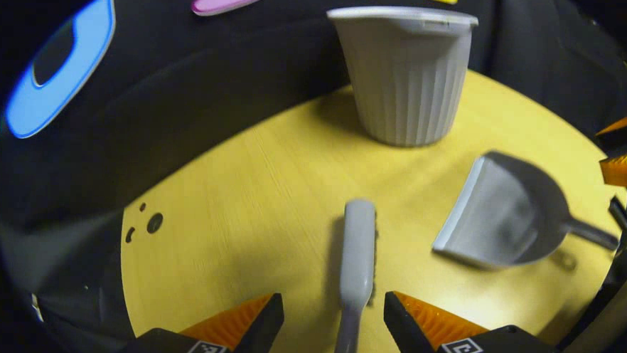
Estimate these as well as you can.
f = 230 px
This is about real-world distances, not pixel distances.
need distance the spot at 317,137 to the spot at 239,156 Roughly 14.3 cm.
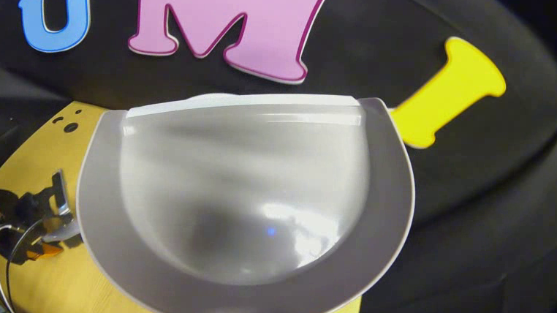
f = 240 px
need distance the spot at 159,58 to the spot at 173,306 Roughly 50.4 cm.
